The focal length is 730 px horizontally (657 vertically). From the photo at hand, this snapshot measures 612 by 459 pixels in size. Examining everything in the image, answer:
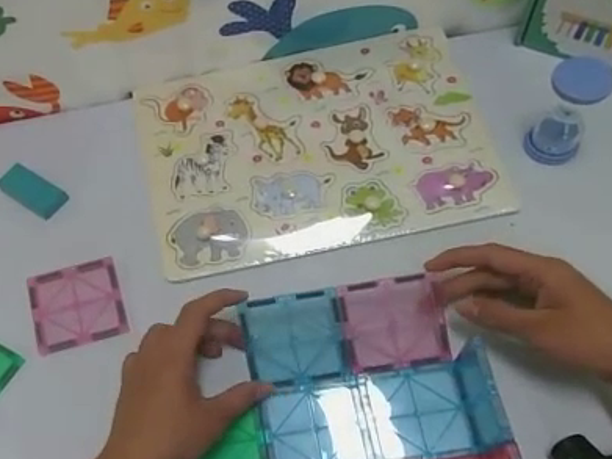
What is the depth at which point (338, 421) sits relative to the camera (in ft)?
1.759

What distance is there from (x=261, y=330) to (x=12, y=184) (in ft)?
0.909

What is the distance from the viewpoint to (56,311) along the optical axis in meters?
0.586

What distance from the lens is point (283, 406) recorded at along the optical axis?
0.543 metres

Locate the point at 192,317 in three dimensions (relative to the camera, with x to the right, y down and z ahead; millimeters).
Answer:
(-81, 70, 513)

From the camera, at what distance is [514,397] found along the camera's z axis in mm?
550

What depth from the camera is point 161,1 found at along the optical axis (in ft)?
1.911

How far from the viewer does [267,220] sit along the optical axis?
0.614 metres

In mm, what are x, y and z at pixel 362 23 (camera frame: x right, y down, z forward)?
(50, -207, 683)

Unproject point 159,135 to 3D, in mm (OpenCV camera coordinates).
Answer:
(-133, -94, 657)

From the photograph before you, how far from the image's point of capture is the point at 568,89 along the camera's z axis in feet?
1.832

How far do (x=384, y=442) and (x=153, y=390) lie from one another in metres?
0.171

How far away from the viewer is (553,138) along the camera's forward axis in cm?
62.3

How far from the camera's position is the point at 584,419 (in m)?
0.535
